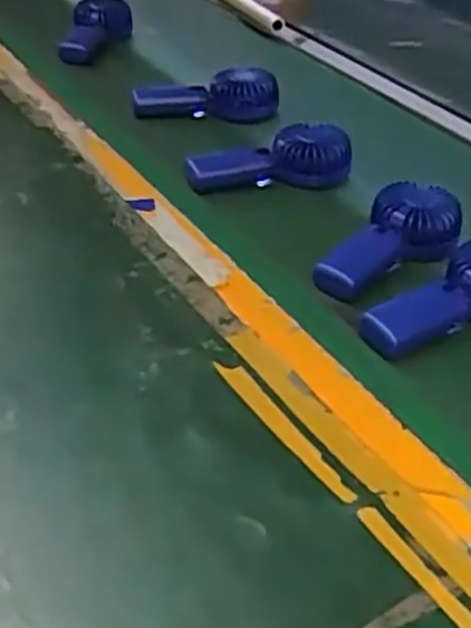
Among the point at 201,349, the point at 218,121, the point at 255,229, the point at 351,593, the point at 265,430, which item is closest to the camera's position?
the point at 351,593

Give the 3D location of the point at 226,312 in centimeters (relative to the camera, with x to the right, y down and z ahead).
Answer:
(-0.7, -0.1, 62.2)

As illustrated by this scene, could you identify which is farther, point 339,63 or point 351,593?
point 339,63

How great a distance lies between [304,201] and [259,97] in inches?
7.24

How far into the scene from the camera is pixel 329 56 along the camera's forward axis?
1125 millimetres

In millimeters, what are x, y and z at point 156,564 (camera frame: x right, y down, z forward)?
(-44, 141, 448)

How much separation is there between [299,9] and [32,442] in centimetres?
110.5

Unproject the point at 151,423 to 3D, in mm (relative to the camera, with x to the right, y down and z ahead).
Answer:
(-56, 73, 524)

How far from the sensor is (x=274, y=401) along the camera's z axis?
555 millimetres

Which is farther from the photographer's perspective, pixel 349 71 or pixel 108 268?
pixel 349 71

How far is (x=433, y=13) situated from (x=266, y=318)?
0.900 m

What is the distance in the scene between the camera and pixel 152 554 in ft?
1.486

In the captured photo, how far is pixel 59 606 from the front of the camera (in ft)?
1.410

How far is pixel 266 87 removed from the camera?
945mm

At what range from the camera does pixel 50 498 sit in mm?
479

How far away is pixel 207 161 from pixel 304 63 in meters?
0.404

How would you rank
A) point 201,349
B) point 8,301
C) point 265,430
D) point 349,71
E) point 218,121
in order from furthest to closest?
1. point 349,71
2. point 218,121
3. point 8,301
4. point 201,349
5. point 265,430

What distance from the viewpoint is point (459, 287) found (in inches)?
25.02

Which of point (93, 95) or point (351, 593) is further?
point (93, 95)

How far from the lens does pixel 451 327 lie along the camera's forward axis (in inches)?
25.01

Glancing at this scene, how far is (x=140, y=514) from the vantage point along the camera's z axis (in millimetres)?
471

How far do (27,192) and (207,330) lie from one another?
0.860 ft

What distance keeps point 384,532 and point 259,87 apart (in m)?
0.616
